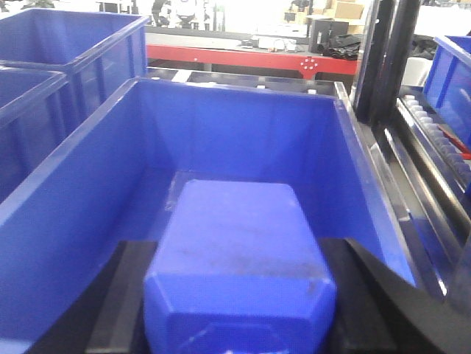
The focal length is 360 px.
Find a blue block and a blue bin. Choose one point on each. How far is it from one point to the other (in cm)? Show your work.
Blue block: at (239, 280), depth ≈ 7.4 cm
Blue bin: at (447, 88), depth ≈ 90.4 cm
Gap in the image plane ≈ 56.1 cm
Depth gap = 90.4 - 7.4 = 83.0 cm
Total distance = √(gap in the image plane² + depth gap²) = √(56.1² + 83.0²) = 100.2 cm
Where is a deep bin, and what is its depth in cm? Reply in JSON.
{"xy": [107, 188], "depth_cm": 50.4}
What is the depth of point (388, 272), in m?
0.09
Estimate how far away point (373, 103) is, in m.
0.89
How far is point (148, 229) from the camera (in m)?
0.53
